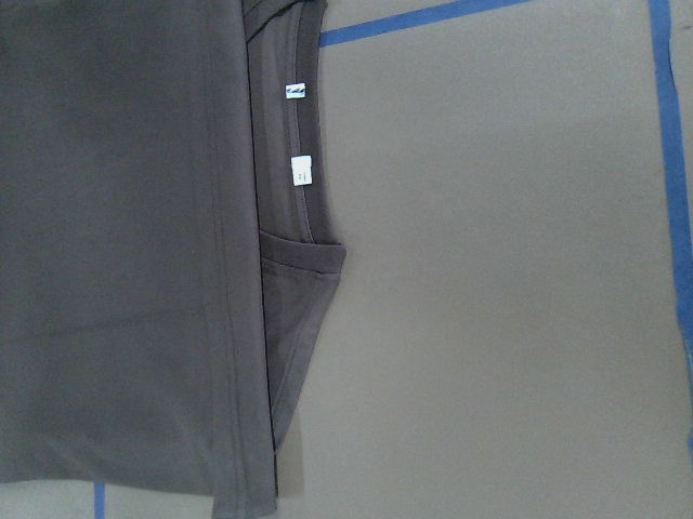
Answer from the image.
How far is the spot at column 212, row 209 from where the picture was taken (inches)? 13.8 inches.
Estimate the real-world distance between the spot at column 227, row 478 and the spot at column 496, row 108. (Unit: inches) 11.6 inches.
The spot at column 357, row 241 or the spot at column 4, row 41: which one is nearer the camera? The spot at column 357, row 241.
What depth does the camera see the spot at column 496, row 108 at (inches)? 11.7 inches.
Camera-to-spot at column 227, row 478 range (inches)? 13.4 inches.
